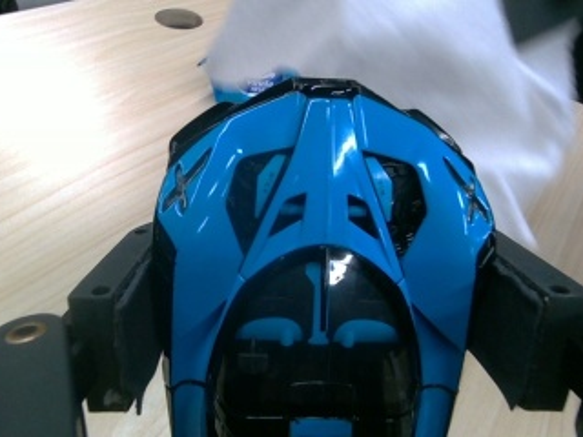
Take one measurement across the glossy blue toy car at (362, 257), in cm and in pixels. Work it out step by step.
True span ~ 6.2 cm
Edges: (153, 257), (485, 257)
Span in pixels = 485 - 153 = 332 px
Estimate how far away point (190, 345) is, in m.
0.072
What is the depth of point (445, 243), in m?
0.071
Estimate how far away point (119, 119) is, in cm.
29.3
